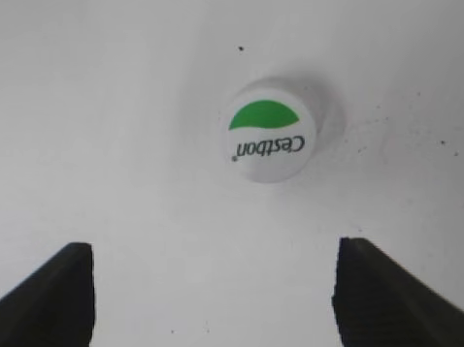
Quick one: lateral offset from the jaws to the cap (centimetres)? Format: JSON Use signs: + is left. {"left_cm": -1.7}
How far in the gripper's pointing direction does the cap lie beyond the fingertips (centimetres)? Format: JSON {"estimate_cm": 3.9}
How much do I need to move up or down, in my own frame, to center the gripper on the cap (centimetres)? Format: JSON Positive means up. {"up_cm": 2.5}
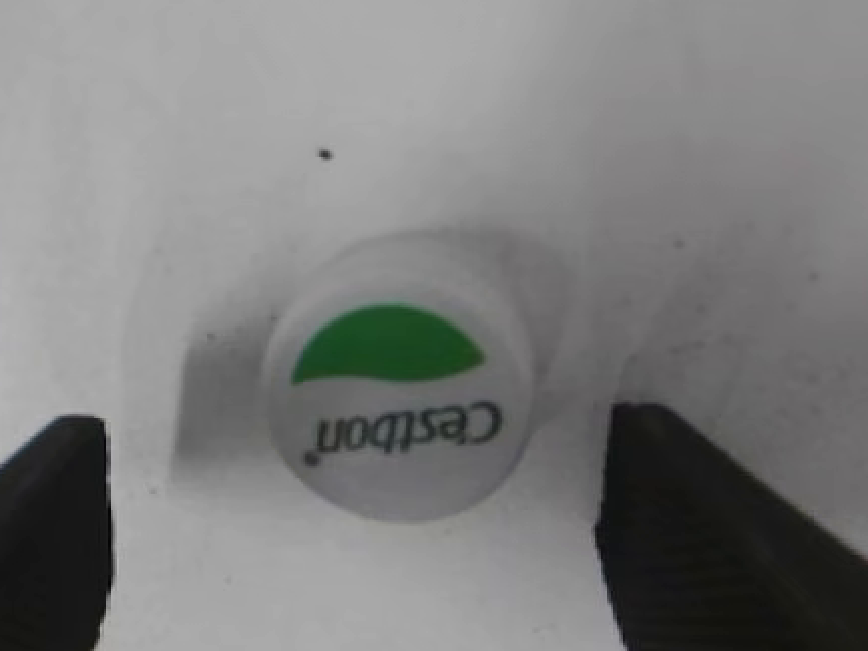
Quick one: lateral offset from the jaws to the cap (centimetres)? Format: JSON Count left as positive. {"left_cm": -0.4}
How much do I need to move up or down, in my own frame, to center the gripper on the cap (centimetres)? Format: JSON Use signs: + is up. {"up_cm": 1.8}
